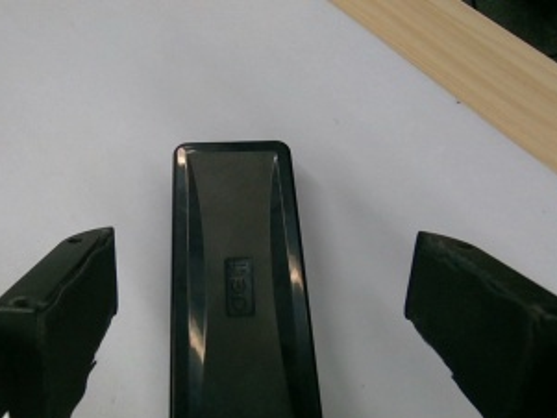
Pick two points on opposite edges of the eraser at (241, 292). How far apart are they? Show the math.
True span ≈ 4.7 cm
Edge pixels: (173, 292), (306, 292)
Span in the image = 306 - 173 = 133 px
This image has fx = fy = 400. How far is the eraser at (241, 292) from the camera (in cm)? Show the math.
Depth = focal length * true span / span in the image = 400 * 4.7 / 133 = 14.1 cm
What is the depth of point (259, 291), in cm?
14.1
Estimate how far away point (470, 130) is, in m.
0.20
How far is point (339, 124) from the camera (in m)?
0.20
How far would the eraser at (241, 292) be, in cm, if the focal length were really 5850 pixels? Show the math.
Depth = focal length * true span / span in the image = 5850 * 4.7 / 133 = 206.7 cm
